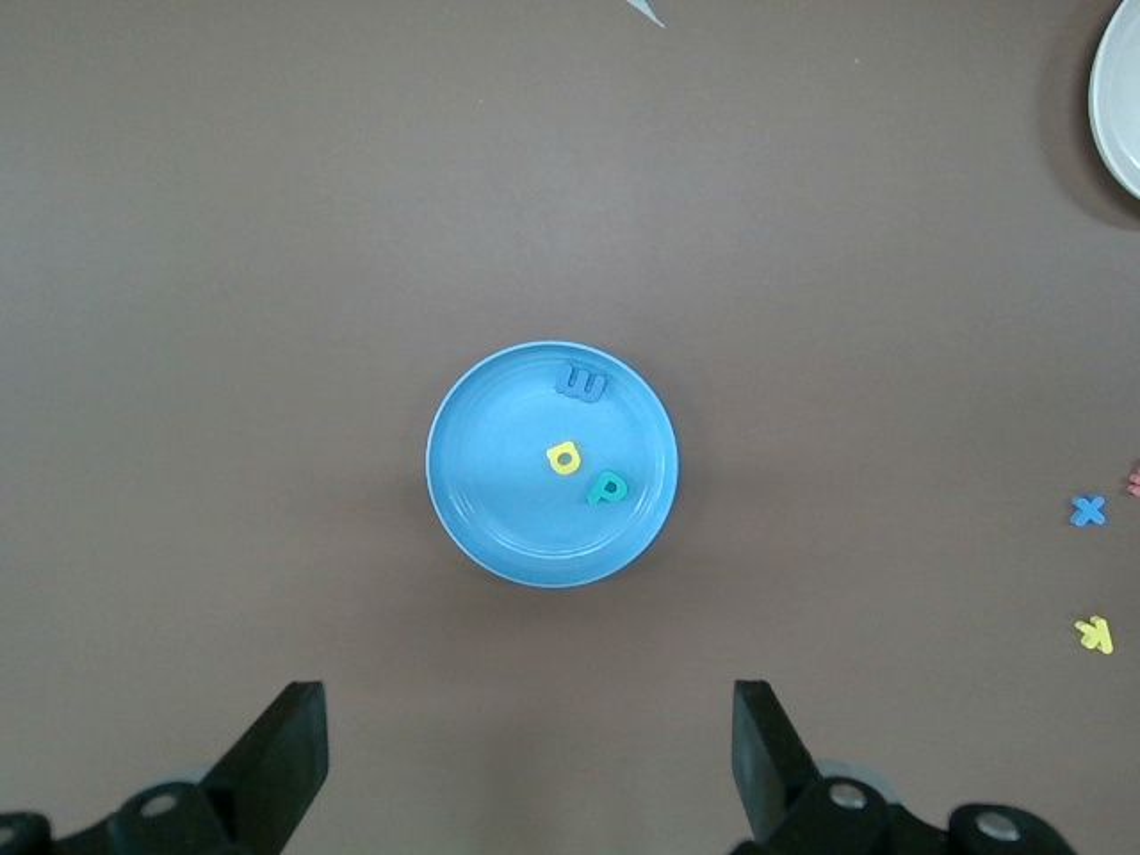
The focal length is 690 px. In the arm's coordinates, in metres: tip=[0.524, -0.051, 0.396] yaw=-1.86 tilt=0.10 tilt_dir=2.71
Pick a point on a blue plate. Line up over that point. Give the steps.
Blue plate: at (553, 444)
Where the gripper would land: (570, 417)
Error right in the image ~ -0.015 m
Error up in the image ~ -0.021 m
Image right, in the arm's axes = (cos(yaw), sin(yaw)) = (cos(-1.86), sin(-1.86)) = (-0.285, -0.958)
Image up, in the arm's axes = (-sin(yaw), cos(yaw)) = (0.958, -0.285)
Move = error right * image right + error up * image up = -0.015 * (-0.285, -0.958) + (-0.021) * (0.958, -0.285) = (-0.016, 0.020) m
Target = tip + move = (0.524, -0.051) + (-0.016, 0.020) = (0.508, -0.031) m
Distance to move = sqrt((-0.016)**2 + 0.020**2) = 0.026 m
Lined up before moving (within 0.02 m)? 0.026 >= 0.02, so no
